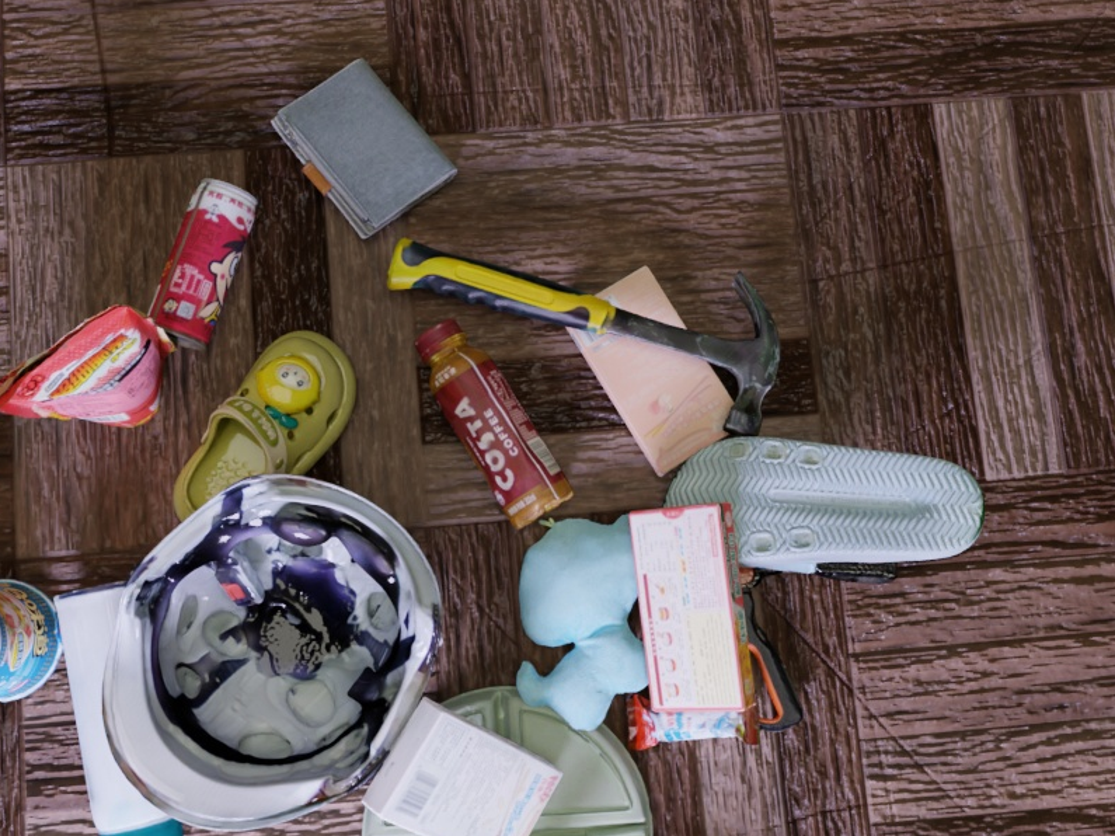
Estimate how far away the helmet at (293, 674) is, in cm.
96.5
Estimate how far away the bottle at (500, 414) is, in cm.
104.0
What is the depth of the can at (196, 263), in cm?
105.5
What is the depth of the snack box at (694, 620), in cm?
98.4
